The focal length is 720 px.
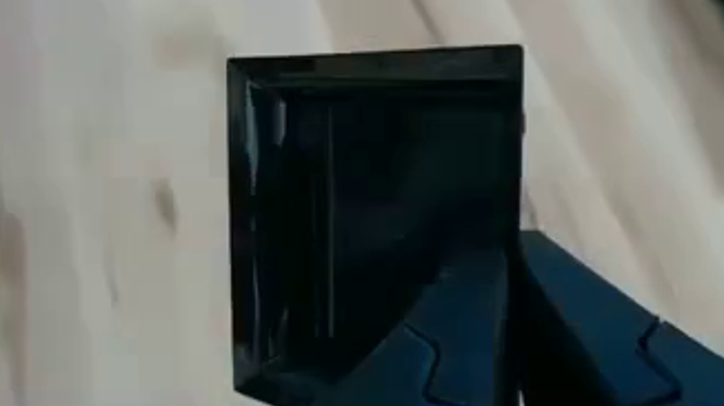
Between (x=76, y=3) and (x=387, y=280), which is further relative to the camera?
(x=76, y=3)

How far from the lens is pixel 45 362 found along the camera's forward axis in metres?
0.309

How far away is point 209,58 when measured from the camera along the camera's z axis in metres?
0.352

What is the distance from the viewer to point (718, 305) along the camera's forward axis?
0.922 feet

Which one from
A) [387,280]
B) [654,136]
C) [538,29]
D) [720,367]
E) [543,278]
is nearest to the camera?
[720,367]

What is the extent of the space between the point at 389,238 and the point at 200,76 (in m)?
0.245

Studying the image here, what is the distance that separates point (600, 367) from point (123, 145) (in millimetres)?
307

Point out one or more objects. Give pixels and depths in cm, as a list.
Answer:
- square plate (374, 205): 13.0 cm

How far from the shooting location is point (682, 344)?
6.8 cm

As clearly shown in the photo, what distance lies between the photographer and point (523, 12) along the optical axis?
34.2cm

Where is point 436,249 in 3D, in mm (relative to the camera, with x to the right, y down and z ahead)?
(13, 8, 124)

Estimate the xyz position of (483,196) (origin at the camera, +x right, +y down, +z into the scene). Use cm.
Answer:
(2.0, -0.1, 11.9)

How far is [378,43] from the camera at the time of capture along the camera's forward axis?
1.130ft

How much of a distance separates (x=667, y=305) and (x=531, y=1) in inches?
6.26

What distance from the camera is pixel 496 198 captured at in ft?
0.382

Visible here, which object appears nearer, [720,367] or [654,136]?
[720,367]

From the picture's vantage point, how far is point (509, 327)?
0.085 m

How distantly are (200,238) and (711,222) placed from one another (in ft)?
0.714
